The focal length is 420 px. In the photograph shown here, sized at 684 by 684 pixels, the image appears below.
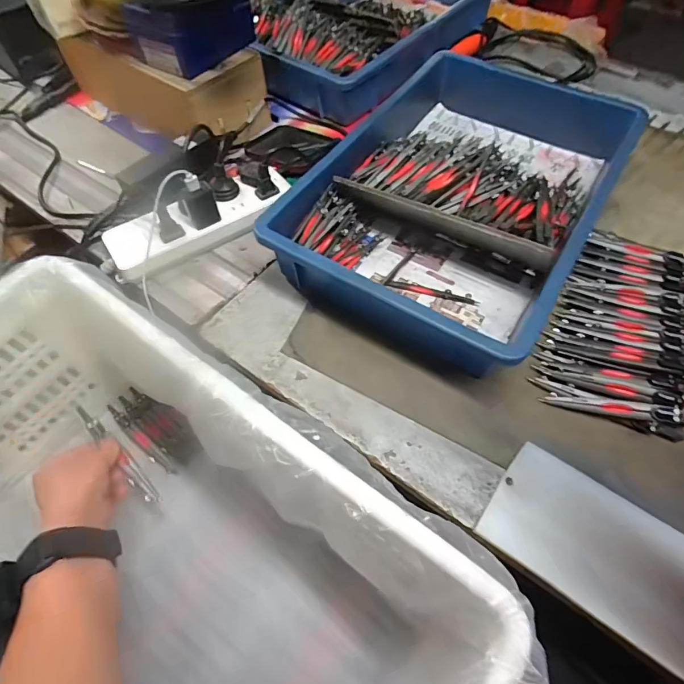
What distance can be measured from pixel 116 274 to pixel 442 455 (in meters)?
0.411

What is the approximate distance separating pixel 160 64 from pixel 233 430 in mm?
516

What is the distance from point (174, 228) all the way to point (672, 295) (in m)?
0.543

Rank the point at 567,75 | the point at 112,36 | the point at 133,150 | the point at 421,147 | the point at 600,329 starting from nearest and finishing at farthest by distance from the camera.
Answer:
the point at 600,329 → the point at 421,147 → the point at 112,36 → the point at 133,150 → the point at 567,75

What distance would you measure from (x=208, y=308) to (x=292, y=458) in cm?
24.4

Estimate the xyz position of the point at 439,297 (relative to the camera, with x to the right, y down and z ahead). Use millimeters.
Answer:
(108, -49, 466)

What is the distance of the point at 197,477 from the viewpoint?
0.486 meters

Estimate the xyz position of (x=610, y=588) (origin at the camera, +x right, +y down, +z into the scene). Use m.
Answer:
(0.204, 0.187, 0.319)

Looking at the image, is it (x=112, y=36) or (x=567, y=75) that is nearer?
(x=112, y=36)

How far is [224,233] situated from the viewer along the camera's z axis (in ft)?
1.660

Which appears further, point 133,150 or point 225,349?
point 133,150

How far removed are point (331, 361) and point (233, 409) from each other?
146mm

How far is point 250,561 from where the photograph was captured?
43.5 centimetres

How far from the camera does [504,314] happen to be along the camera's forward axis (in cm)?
45.1

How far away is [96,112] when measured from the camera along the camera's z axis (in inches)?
27.43

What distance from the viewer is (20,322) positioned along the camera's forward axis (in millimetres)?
397

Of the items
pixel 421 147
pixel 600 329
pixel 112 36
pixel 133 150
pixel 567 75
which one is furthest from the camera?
pixel 567 75

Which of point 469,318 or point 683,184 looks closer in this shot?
point 469,318

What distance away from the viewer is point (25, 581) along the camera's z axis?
0.280m

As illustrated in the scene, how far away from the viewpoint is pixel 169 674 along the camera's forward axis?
1.268 feet

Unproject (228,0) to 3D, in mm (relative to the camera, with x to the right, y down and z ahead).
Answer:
(-148, -445, 549)

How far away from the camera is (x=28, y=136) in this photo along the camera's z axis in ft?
2.168

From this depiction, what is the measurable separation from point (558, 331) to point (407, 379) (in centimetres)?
17.2
